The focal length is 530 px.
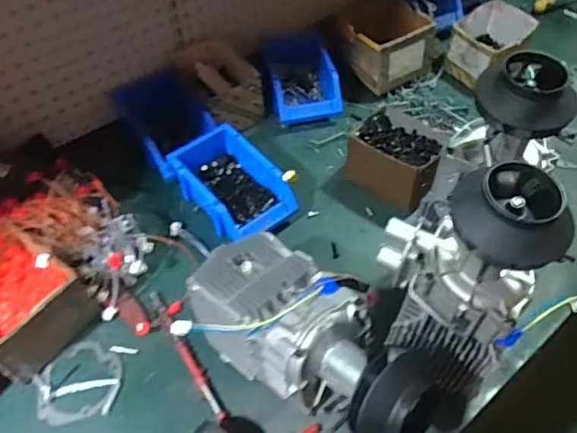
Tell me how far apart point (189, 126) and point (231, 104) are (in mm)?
87

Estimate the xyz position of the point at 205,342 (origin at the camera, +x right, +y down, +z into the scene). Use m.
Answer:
(-0.109, 0.167, 0.704)

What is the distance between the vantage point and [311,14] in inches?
40.18

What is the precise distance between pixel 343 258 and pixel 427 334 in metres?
0.237

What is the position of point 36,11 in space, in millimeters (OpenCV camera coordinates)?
(-353, -287, 766)

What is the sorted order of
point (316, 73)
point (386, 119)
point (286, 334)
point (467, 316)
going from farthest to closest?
point (316, 73)
point (386, 119)
point (286, 334)
point (467, 316)

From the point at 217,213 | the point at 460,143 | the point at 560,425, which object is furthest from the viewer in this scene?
the point at 560,425

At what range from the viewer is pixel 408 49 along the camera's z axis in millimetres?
947

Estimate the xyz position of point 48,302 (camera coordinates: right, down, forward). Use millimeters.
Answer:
(-282, 102, 642)

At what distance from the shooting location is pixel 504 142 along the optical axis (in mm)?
586

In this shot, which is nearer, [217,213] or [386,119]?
[217,213]

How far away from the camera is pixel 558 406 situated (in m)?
1.513

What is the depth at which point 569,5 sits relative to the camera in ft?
3.927

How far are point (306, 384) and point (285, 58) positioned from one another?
0.636m

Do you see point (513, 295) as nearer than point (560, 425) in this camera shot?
Yes

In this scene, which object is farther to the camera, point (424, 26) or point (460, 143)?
point (424, 26)

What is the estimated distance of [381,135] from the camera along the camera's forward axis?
2.783ft

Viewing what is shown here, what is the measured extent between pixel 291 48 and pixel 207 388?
62.2 centimetres

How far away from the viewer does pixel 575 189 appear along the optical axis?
0.859 m

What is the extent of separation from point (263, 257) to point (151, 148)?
303 millimetres

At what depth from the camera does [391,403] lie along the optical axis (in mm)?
482

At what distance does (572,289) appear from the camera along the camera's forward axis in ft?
2.569

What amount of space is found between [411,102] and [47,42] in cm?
61.4
